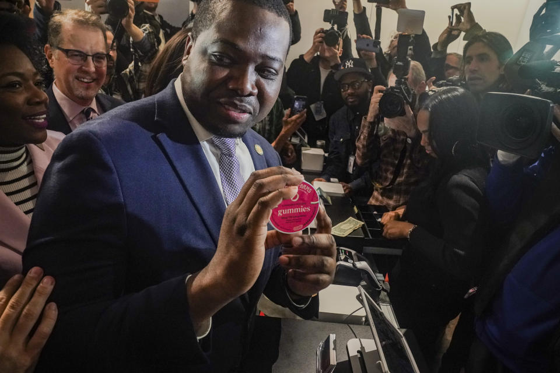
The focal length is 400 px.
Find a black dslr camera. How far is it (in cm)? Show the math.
Location: (401, 85)
Edges: (392, 117), (407, 34)
Span in the image = √((407 − 392)² + (117 − 34)²) = 84 px
Real span ≈ 29.7 cm
Distance from the camera = focal length × real span ÷ span in the image = 400 × 29.7 ÷ 84 = 141.4 cm
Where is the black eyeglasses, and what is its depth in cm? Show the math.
Location: (83, 57)
Edges: (54, 47), (106, 62)
Span in the image = √((106 − 54)² + (62 − 47)²) = 54 px
Real span ≈ 15.8 cm
Distance from the camera = focal length × real span ÷ span in the image = 400 × 15.8 ÷ 54 = 117.0 cm
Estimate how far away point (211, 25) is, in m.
0.601
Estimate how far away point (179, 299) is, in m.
0.529
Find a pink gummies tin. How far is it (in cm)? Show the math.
Location: (296, 210)
Edges: (277, 230), (316, 190)
Span in the image = √((316 − 277)² + (230 − 190)²) = 56 px
Real span ≈ 8.7 cm
Distance from the camera = focal length × real span ÷ span in the image = 400 × 8.7 ÷ 56 = 62.1 cm
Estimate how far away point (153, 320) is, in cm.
52.8
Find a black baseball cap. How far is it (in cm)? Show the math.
Location: (353, 68)
Edges: (334, 73), (367, 67)
Span in the image = √((367 − 334)² + (73 − 67)²) = 34 px
Real span ≈ 15.7 cm
Distance from the camera = focal length × real span ÷ span in the image = 400 × 15.7 ÷ 34 = 184.7 cm
